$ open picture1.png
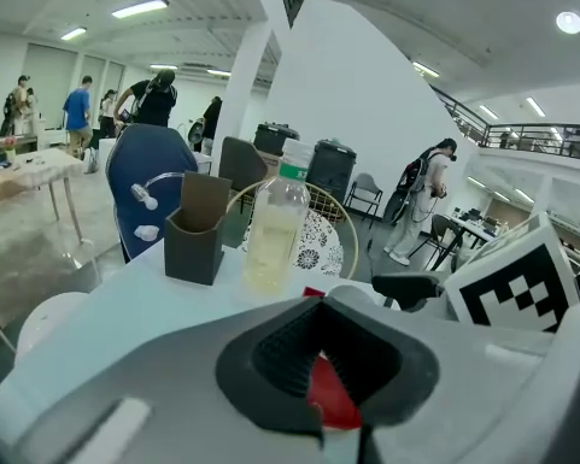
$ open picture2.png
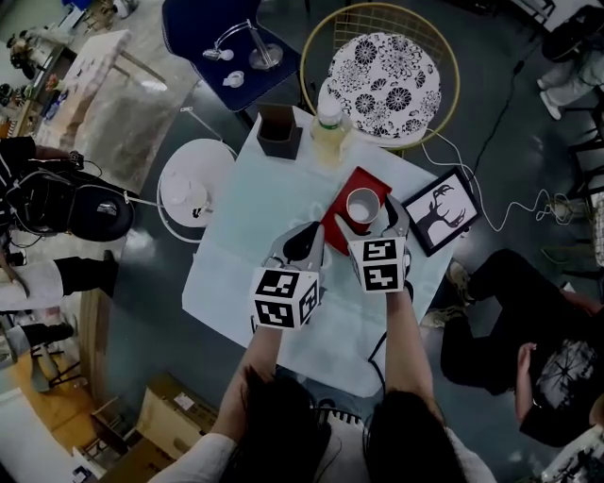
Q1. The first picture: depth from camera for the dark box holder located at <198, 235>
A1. about 0.8 feet

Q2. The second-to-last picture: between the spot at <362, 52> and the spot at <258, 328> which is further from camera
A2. the spot at <362, 52>

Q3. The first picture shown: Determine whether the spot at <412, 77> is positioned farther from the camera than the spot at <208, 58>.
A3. no

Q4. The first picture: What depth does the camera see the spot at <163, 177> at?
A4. about 2.1 feet

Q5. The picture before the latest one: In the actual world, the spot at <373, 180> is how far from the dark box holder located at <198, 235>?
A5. about 9.9 feet

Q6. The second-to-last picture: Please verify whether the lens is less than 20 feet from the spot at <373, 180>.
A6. yes

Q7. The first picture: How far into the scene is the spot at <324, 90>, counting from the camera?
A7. about 7.5 feet

